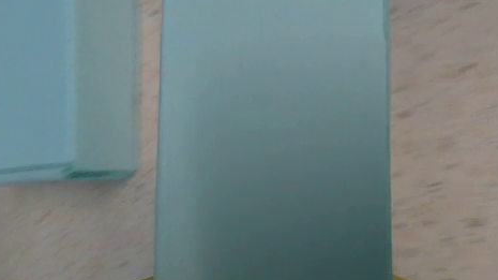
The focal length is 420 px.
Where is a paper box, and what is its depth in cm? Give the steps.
Position in the image: (275, 158)
Opposite edges: (159, 145), (389, 145)
Size in the image = 389 − 159 = 230 px
Real size ≈ 3.8 cm
Depth = focal length × real size / size in the image = 420 × 3.8 / 230 = 6.9 cm
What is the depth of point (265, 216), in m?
0.066
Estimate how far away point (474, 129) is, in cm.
14.4
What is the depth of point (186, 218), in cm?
6.9
